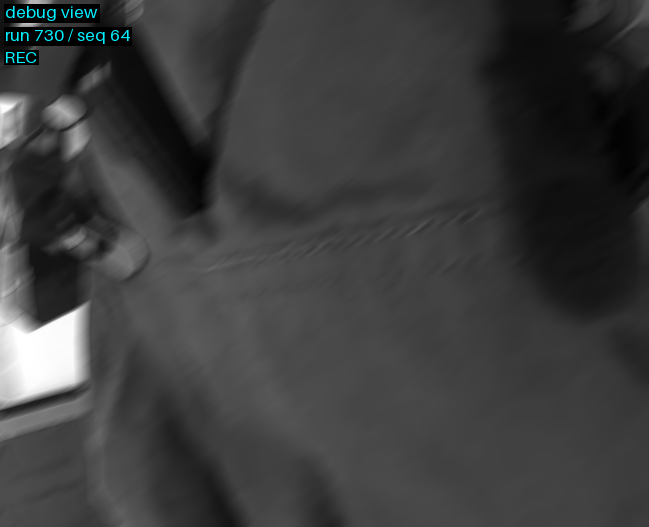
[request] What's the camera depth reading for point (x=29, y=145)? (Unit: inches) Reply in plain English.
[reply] Point (x=29, y=145) sits about 9.3 inches away.
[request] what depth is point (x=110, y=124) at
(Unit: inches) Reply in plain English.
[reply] About 3.2 inches from the camera.
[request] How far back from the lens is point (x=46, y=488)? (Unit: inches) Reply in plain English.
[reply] I'd say 59.1 inches.
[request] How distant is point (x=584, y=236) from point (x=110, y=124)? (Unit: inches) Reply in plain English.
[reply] Looks like 3.6 inches.
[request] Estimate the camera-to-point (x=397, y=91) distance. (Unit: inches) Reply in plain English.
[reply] Estimated at 3.3 inches.
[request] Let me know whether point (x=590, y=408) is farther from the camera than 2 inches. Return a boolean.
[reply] true
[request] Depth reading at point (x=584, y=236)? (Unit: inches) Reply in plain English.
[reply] 3.0 inches from the camera.
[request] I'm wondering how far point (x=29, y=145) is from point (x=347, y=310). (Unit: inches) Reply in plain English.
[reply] Close to 9.9 inches.
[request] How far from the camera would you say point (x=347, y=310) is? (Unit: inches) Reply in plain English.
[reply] 3.5 inches.
